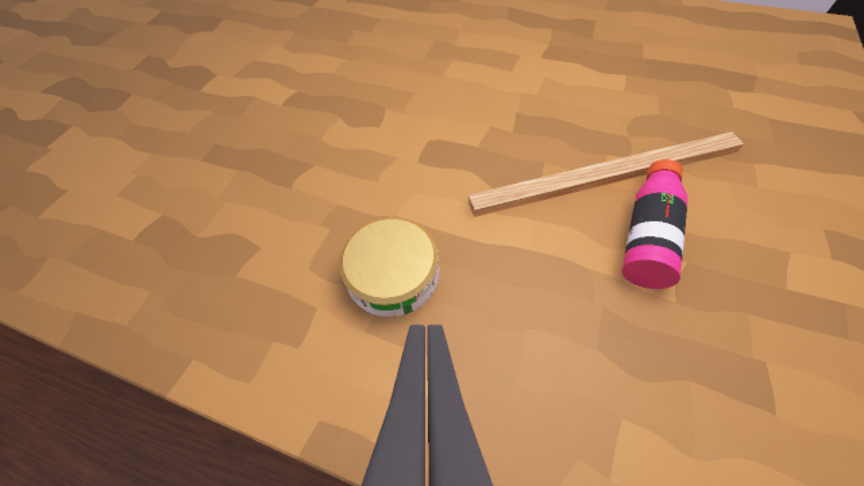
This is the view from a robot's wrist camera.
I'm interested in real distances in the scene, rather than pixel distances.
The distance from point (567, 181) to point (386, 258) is 20 cm.
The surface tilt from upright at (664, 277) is 0°.
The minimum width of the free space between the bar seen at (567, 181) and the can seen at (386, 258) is 6 cm.
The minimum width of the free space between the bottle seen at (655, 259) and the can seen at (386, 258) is 16 cm.
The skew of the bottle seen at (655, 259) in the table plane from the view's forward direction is 27°.
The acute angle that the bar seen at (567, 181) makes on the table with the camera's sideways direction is 15°.
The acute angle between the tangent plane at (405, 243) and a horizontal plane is 0°.
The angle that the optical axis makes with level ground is 57°.
